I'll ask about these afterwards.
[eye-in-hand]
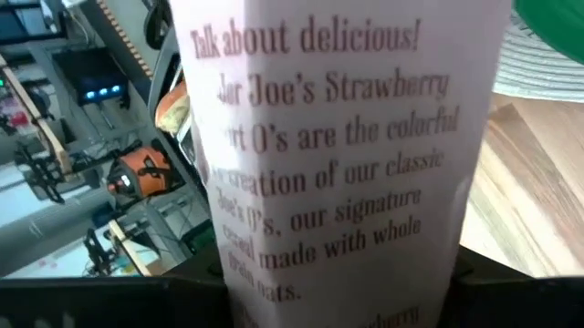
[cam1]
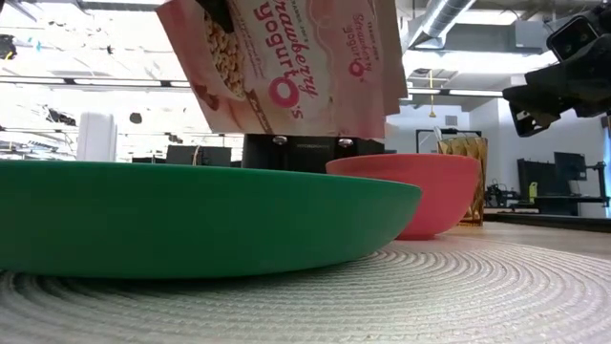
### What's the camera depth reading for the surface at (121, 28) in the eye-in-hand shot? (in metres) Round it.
roughly 2.7m

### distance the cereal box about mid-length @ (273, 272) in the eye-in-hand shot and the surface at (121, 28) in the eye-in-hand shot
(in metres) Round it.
roughly 3.4m

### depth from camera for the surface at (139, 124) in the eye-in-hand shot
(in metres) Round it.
roughly 3.5m

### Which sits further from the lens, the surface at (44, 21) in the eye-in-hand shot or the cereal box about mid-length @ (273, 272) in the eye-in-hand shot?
the surface at (44, 21) in the eye-in-hand shot

